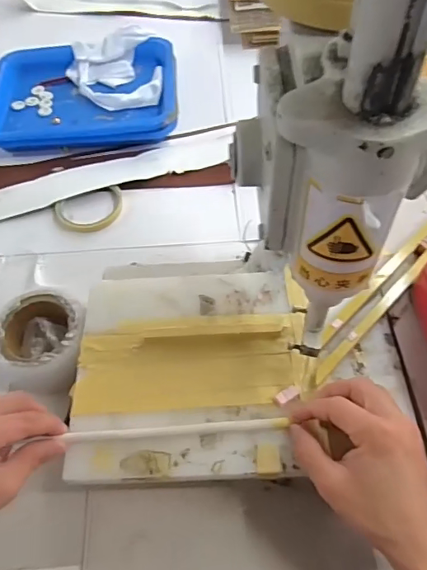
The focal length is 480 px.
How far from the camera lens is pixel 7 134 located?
0.69 metres

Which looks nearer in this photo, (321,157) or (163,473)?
(321,157)

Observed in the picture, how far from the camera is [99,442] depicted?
1.346ft

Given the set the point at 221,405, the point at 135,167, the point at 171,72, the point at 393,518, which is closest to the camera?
the point at 393,518

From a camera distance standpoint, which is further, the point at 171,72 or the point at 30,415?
the point at 171,72

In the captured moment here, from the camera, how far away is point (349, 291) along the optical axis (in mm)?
315

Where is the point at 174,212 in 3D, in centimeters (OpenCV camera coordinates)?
(-5.2, -9.6, 63.2)

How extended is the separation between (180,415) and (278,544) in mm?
140

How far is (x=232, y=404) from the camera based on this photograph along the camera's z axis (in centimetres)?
43.4

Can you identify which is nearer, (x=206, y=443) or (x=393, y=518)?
(x=393, y=518)

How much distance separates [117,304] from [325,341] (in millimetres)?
203

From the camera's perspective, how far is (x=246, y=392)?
44.1 centimetres

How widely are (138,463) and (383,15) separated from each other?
0.36 meters

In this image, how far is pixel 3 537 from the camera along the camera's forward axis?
1.400 feet

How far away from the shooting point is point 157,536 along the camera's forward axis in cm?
42.2

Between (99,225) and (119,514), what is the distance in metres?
0.35

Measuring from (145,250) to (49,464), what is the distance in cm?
27.1

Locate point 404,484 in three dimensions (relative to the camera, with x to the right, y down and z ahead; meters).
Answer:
(0.130, 0.136, 0.332)

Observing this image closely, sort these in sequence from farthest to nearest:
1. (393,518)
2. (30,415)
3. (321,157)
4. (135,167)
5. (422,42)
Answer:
(135,167)
(30,415)
(393,518)
(321,157)
(422,42)

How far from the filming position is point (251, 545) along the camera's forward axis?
42.4 centimetres

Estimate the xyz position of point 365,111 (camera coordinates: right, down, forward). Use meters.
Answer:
(0.069, -0.079, 0.218)

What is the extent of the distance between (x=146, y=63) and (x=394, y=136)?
638 millimetres

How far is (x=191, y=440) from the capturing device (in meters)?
0.41
